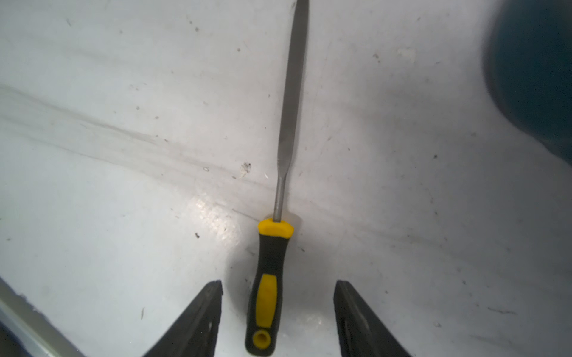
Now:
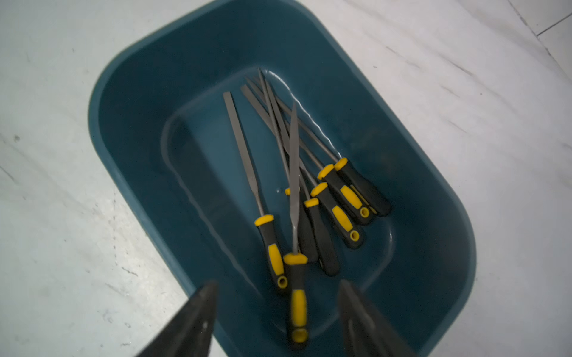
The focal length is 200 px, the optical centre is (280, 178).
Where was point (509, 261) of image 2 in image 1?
out of view
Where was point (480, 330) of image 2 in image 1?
out of view
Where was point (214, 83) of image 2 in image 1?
out of view
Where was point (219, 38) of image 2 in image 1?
out of view
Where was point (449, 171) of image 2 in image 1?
out of view
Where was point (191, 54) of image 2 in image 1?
out of view
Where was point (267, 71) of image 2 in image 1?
out of view
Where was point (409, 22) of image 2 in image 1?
out of view
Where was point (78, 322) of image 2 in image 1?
out of view
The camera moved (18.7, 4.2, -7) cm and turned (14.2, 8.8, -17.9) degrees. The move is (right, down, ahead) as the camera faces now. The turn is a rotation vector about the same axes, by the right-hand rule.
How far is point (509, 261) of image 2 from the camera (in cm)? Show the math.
Match in image 1: out of view, so can't triangulate
Depth by eye ≈ 20.1 cm
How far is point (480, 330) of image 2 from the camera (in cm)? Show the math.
Match in image 1: out of view, so can't triangulate
Depth by eye ≈ 18.5 cm
